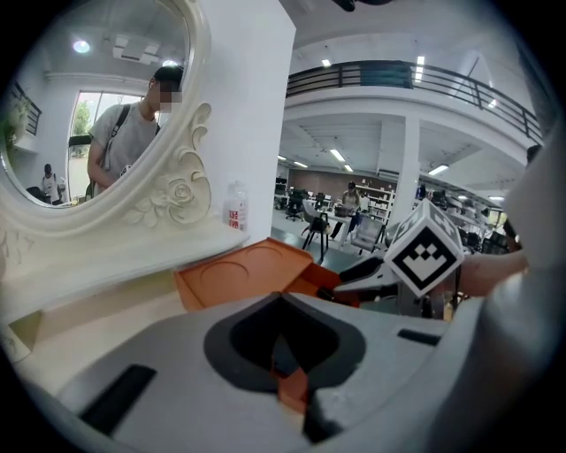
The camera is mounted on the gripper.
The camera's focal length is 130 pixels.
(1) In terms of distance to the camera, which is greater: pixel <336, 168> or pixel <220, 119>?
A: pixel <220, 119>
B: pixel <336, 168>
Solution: B: pixel <336, 168>
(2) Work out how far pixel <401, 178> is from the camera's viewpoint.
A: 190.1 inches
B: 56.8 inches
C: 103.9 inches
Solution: B: 56.8 inches
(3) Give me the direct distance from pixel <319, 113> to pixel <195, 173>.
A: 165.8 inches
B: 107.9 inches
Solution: B: 107.9 inches
